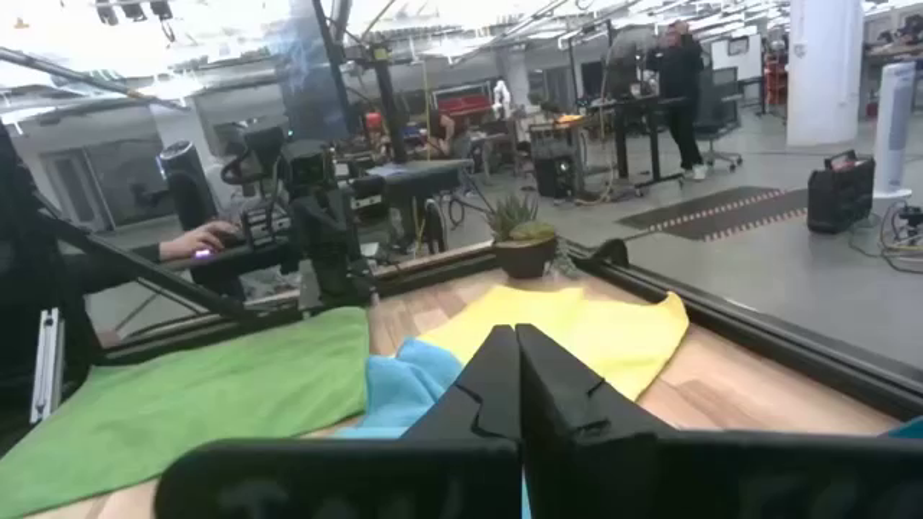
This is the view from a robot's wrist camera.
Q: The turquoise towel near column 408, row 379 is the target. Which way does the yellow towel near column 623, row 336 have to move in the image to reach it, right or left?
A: left
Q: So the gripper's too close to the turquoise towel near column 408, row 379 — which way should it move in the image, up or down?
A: up
